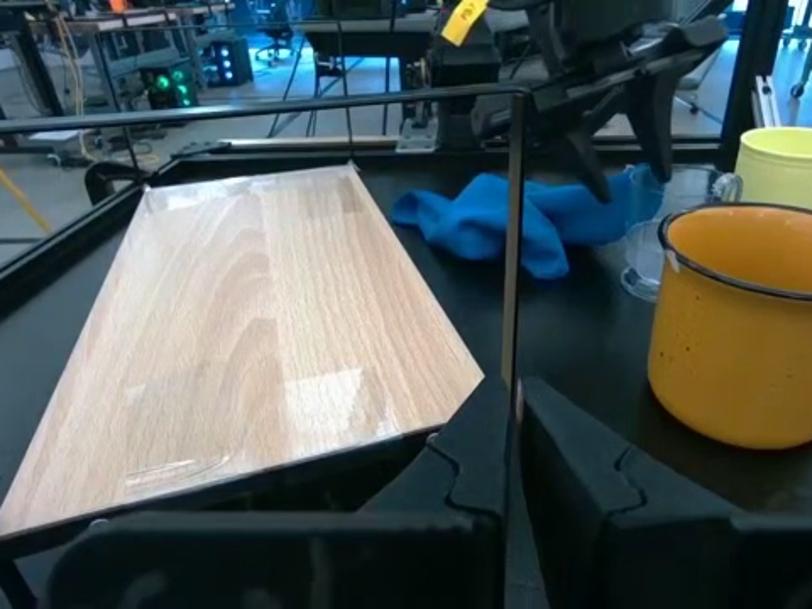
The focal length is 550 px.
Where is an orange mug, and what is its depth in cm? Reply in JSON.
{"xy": [738, 315], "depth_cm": 24.8}
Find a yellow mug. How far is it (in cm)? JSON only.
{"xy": [802, 166], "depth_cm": 41.3}
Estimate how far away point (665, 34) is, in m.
0.38
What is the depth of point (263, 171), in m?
0.75
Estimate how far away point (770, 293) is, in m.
0.23
